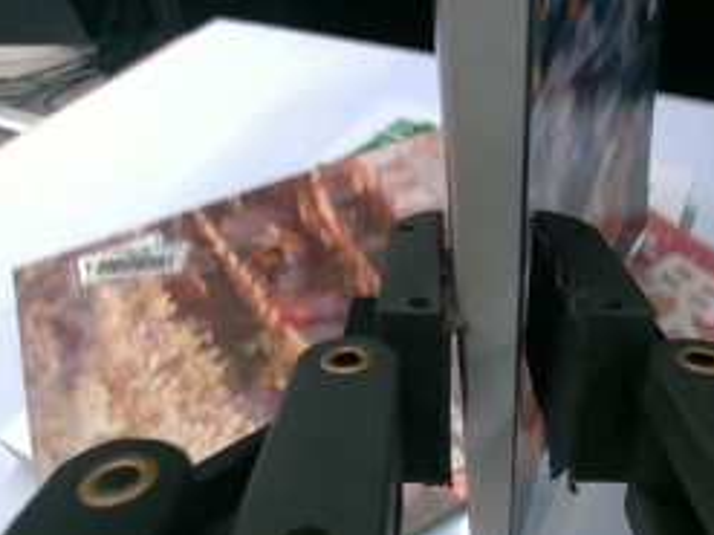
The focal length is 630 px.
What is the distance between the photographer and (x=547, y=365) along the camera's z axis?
89 millimetres

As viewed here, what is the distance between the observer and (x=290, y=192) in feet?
1.019

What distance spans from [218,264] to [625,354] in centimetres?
22.2

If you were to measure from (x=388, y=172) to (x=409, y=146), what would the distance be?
0.98 inches

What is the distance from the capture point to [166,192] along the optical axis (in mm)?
361

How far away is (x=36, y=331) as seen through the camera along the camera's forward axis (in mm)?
259

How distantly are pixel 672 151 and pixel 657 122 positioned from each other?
0.103ft

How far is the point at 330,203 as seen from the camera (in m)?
0.300

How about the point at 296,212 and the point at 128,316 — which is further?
the point at 296,212

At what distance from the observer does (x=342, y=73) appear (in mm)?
448

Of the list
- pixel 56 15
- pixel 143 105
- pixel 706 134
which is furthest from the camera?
pixel 56 15

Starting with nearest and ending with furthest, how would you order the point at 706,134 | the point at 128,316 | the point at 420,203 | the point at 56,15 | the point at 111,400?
the point at 111,400 < the point at 128,316 < the point at 420,203 < the point at 706,134 < the point at 56,15

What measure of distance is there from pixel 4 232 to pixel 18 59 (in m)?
2.012

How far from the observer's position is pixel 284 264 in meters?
0.273

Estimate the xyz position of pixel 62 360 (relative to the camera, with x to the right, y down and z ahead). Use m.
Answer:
(-0.106, 0.034, 0.246)

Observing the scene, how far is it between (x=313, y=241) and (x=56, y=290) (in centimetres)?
10.6

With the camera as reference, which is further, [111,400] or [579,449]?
[111,400]

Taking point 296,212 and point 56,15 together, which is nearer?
point 296,212

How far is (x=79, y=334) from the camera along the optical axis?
0.255 meters

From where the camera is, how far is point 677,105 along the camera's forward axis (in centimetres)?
37.9

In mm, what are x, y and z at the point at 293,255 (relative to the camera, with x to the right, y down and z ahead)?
(-26, -5, 277)

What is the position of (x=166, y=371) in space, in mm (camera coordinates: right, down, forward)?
(-67, 37, 236)

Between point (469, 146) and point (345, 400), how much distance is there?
33 mm
